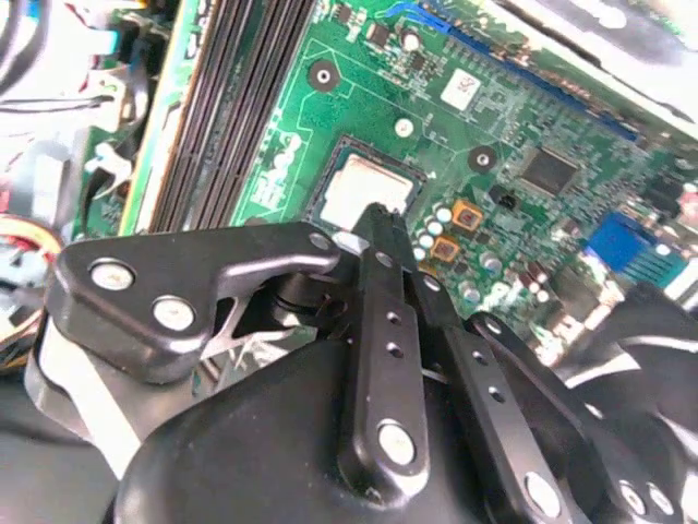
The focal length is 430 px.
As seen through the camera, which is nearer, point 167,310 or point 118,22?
point 167,310

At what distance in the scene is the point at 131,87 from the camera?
0.154 metres

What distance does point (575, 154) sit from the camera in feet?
0.607

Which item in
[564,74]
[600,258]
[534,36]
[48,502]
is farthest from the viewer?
[48,502]

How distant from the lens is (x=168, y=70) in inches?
5.36

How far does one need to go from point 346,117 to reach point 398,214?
49 millimetres

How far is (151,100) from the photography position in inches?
5.72

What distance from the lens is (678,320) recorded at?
0.140m

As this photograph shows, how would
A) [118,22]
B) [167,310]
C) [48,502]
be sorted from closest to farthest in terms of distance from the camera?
[167,310] < [118,22] < [48,502]

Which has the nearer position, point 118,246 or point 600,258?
point 118,246

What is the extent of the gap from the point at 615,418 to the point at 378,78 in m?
0.150

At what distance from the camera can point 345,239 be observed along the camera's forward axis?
0.128m

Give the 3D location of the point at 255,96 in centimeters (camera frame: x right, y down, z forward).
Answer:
(-3.7, -6.5, 17.1)

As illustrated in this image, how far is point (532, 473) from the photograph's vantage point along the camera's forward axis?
0.070m

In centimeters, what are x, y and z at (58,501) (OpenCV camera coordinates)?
(-14.9, 12.5, 22.0)

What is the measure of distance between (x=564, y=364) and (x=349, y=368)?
0.134m

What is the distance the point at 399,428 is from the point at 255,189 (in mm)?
150

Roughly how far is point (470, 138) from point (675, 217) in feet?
0.293

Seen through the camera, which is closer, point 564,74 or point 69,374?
point 69,374

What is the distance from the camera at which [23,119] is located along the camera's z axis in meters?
0.137

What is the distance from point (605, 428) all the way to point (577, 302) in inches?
4.26

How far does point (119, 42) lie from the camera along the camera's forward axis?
0.146 metres

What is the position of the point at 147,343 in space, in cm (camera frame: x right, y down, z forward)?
(-3.0, 1.3, 6.5)
